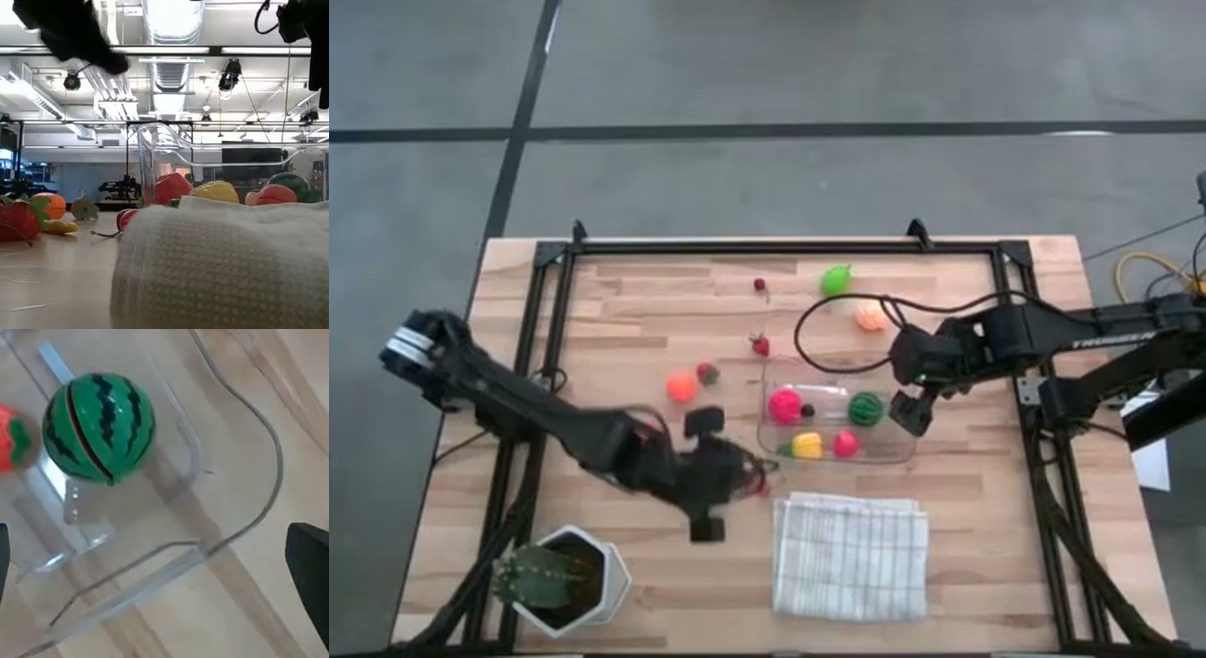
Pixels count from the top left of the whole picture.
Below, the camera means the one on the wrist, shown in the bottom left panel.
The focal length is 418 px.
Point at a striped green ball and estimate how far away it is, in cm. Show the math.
Position in the image: (98, 427)
Opposite edges: (44, 418), (153, 436)
Apparent size = √((153 - 44)² + (436 - 418)²) = 110 px
Physical size ≈ 5.8 cm
Depth = focal length · physical size / apparent size = 418 · 5.8 / 110 = 22.0 cm
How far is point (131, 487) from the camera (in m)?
0.270
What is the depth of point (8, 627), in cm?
27.3
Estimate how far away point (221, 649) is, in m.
0.269
